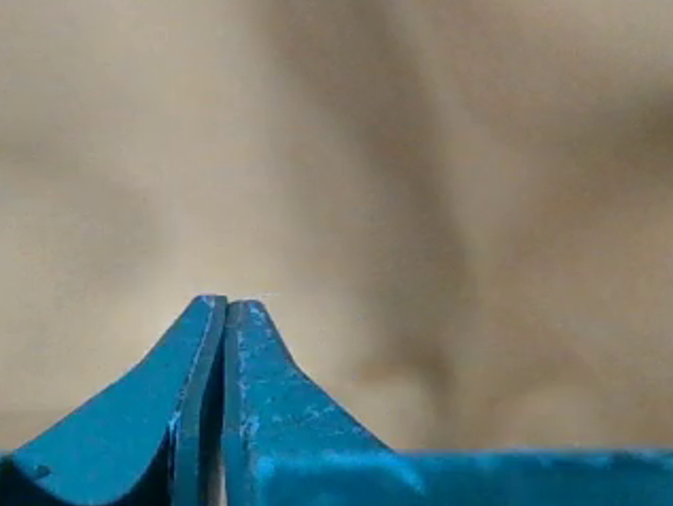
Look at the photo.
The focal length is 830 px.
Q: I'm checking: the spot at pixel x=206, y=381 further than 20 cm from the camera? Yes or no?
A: no
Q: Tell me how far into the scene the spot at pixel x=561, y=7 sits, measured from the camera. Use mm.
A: That's 181 mm.
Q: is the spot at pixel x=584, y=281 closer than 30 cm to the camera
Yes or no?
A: yes
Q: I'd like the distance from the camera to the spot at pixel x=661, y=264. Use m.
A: Around 0.192 m.
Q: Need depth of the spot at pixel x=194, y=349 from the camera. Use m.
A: Close to 0.112 m.
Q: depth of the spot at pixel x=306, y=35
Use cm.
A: 19.9 cm.
